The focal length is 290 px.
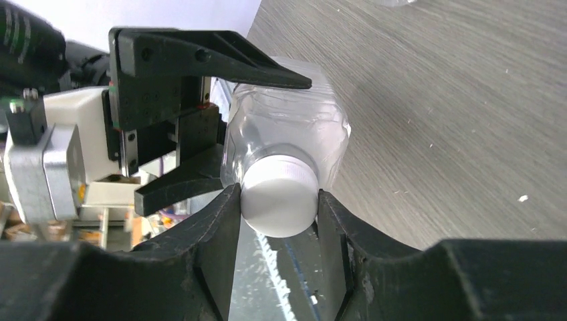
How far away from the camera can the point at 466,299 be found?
1.30 inches

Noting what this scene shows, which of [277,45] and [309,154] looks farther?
[277,45]

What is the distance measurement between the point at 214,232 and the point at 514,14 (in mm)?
270

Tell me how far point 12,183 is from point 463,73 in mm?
311

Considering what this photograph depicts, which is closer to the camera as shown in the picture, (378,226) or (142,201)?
(142,201)

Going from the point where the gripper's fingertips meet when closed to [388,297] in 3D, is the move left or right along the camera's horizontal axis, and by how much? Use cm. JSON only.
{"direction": "right", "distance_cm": 2.3}

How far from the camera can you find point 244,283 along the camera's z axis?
0.522m

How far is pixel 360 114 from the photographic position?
338 millimetres

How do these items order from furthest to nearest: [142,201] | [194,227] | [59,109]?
1. [142,201]
2. [59,109]
3. [194,227]

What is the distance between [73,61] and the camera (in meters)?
0.212

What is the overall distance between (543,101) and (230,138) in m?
0.215

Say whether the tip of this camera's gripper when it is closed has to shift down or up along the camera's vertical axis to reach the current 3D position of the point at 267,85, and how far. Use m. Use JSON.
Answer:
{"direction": "up", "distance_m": 0.069}

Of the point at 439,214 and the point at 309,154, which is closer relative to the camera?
the point at 309,154

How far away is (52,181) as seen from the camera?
0.135 metres

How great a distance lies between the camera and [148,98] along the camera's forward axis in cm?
18.3

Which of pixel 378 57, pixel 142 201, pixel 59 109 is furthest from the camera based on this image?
pixel 378 57

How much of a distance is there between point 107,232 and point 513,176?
4.179 meters

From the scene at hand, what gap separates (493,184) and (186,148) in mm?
241

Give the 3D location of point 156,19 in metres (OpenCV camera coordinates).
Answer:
(-0.277, -0.306, 0.615)

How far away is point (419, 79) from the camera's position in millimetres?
279

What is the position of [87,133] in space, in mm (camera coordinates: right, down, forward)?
(-116, -16, 168)

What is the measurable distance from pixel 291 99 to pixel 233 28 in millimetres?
583

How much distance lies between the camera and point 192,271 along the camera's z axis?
0.073m

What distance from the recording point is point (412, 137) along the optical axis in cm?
27.9

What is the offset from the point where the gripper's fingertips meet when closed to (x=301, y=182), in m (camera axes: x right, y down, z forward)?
(0.011, -0.007, -0.015)

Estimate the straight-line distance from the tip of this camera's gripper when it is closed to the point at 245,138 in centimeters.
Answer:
4.1

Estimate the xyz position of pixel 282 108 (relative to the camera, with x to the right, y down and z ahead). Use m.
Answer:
(-0.002, -0.032, 0.176)
